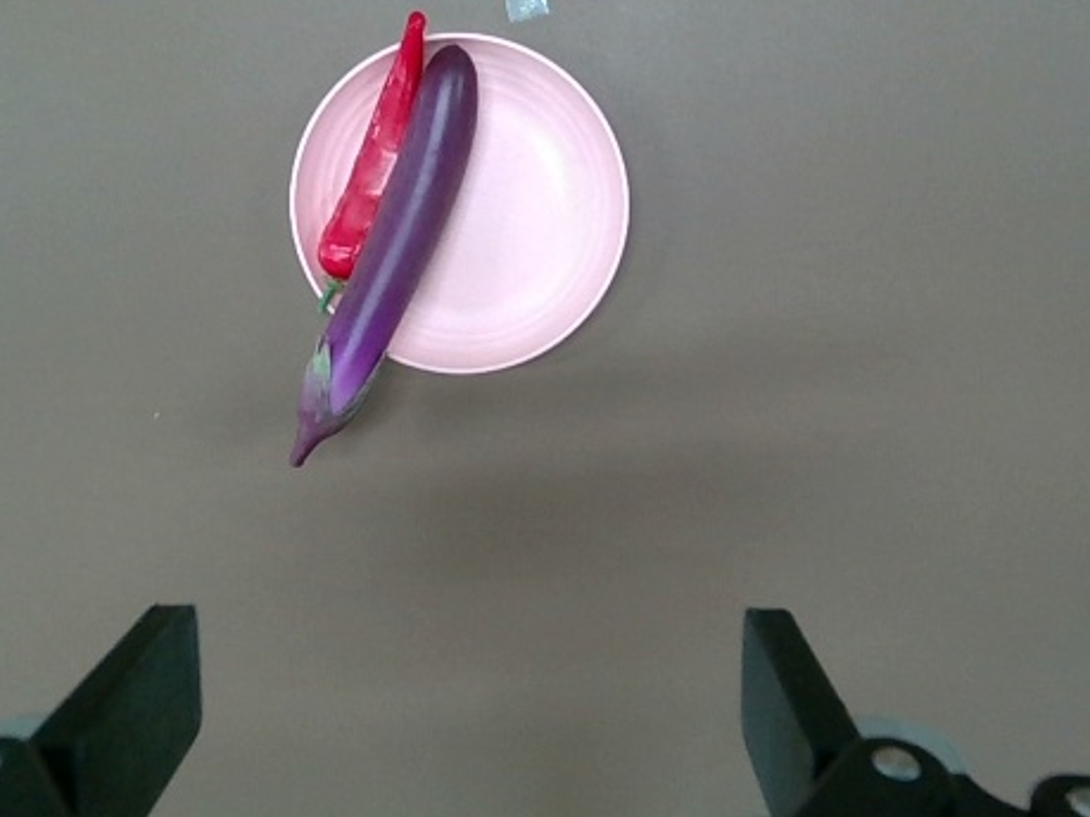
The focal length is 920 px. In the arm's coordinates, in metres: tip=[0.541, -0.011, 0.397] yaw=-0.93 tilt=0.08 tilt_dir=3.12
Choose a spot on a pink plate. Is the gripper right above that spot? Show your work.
Pink plate: pixel (533, 245)
Going straight down, the gripper lands at: (547, 286)
Offset right in the picture ≈ -0.008 m
Offset up in the picture ≈ 0.024 m
Picture right, in the arm's axes = (cos(yaw), sin(yaw)) = (cos(-0.93), sin(-0.93)) = (0.598, -0.802)
Picture up, in the arm's axes = (-sin(yaw), cos(yaw)) = (0.802, 0.598)
Move = offset right · picture right + offset up · picture up = -0.008 · (0.598, -0.802) + 0.024 · (0.802, 0.598) = (0.014, 0.021) m
Goal = tip + move = (0.541, -0.011) + (0.014, 0.021) = (0.555, 0.010) m
Length of the move = √(0.014² + 0.021²) = 0.025 m
Lined up (within 0.02 m)? 0.025 ≥ 0.02, so no
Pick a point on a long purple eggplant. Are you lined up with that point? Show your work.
Long purple eggplant: pixel (442, 127)
Going straight down, the gripper lands at: (547, 286)
Offset right in the picture ≈ -0.056 m
Offset up in the picture ≈ 0.094 m
Picture right, in the arm's axes = (cos(yaw), sin(yaw)) = (cos(-0.93), sin(-0.93)) = (0.598, -0.802)
Picture up, in the arm's axes = (-sin(yaw), cos(yaw)) = (0.802, 0.598)
Move = offset right · picture right + offset up · picture up = -0.056 · (0.598, -0.802) + 0.094 · (0.802, 0.598) = (0.042, 0.101) m
Goal = tip + move = (0.541, -0.011) + (0.042, 0.101) = (0.583, 0.090) m
Length of the move = √(0.042² + 0.101²) = 0.109 m
Lined up (within 0.02 m)? 0.109 ≥ 0.02, so no
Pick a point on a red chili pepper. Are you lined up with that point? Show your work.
Red chili pepper: pixel (352, 217)
Going straight down, the gripper lands at: (547, 286)
Offset right in the picture ≈ -0.111 m
Offset up in the picture ≈ 0.044 m
Picture right, in the arm's axes = (cos(yaw), sin(yaw)) = (cos(-0.93), sin(-0.93)) = (0.598, -0.802)
Picture up, in the arm's axes = (-sin(yaw), cos(yaw)) = (0.802, 0.598)
Move = offset right · picture right + offset up · picture up = -0.111 · (0.598, -0.802) + 0.044 · (0.802, 0.598) = (-0.031, 0.115) m
Goal = tip + move = (0.541, -0.011) + (-0.031, 0.115) = (0.510, 0.104) m
Length of the move = √((-0.031)² + 0.115²) = 0.119 m
Lined up (within 0.02 m)? 0.119 ≥ 0.02, so no
